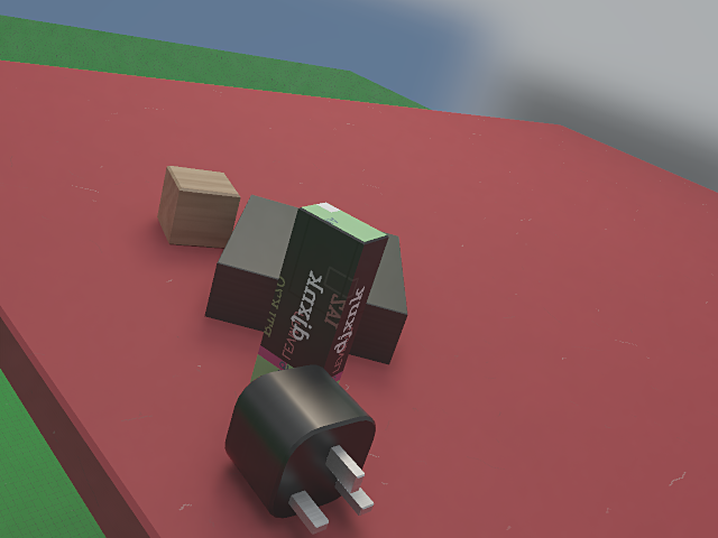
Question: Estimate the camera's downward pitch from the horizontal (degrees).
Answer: 23

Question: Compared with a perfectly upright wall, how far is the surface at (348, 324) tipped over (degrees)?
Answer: 0

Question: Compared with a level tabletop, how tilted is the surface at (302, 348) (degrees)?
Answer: 90

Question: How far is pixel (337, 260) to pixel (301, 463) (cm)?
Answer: 8.4

